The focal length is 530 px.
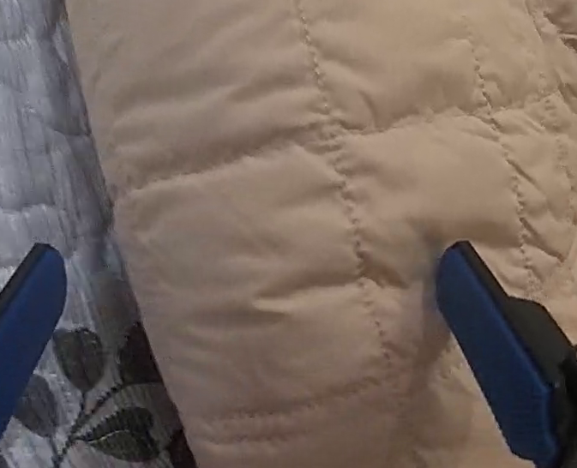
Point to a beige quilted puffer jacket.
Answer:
[319, 31]

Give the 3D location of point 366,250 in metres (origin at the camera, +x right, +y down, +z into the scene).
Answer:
(0.017, 0.004, 0.114)

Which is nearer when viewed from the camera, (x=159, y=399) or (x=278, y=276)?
(x=278, y=276)

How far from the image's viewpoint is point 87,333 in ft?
0.40

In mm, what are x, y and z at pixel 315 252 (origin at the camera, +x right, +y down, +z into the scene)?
(6, 4, 110)

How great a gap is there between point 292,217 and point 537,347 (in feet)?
0.18

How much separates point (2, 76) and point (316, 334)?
9.7 cm

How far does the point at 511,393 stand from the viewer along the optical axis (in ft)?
0.28

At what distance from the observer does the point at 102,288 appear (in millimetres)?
125

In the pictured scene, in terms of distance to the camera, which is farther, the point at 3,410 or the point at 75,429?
the point at 75,429

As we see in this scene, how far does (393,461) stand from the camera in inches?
4.69

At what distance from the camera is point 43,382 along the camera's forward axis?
11.1 cm

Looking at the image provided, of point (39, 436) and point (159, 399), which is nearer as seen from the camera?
point (39, 436)

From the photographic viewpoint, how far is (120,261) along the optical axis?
0.425 ft

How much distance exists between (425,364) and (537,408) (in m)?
0.04

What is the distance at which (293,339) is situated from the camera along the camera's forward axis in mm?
110

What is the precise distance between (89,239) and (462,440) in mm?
106

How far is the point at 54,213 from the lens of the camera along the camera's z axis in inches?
4.70
